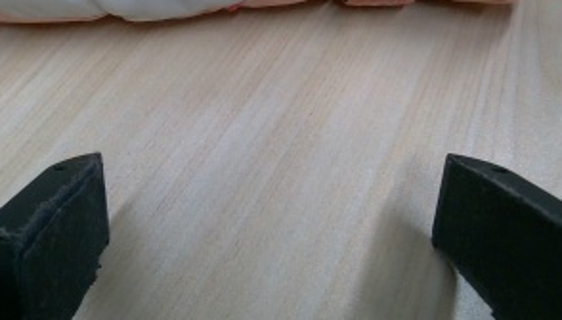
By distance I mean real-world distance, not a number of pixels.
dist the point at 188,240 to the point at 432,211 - 63 millimeters
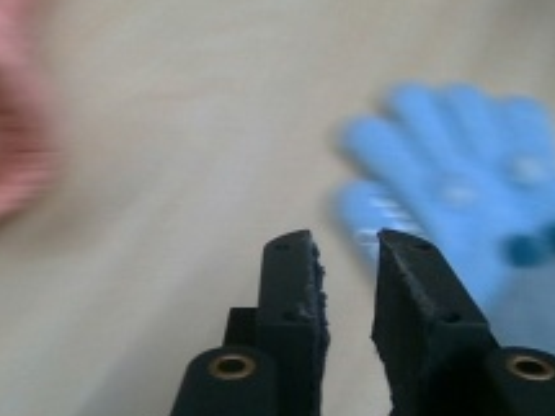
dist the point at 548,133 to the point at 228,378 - 172 millimeters
